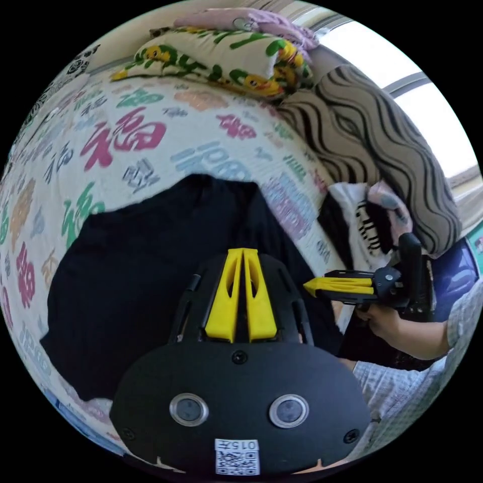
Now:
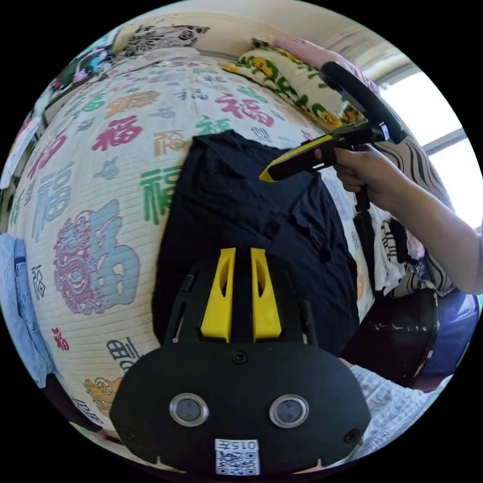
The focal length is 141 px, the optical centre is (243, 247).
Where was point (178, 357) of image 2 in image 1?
on the gripper
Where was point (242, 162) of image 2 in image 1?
[119, 270]
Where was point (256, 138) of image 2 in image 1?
[130, 195]
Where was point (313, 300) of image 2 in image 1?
hidden
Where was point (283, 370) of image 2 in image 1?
on the gripper
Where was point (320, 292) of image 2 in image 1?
hidden
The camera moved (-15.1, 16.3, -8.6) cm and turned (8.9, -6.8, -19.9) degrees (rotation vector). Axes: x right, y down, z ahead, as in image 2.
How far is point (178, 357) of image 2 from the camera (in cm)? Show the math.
Match in image 1: it moves with the camera, so can't triangulate
Estimated depth ≈ 4.3 cm
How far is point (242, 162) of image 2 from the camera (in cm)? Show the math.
Match in image 1: (119, 270)
Lens distortion: too large to triangulate
Estimated depth ≈ 24.5 cm
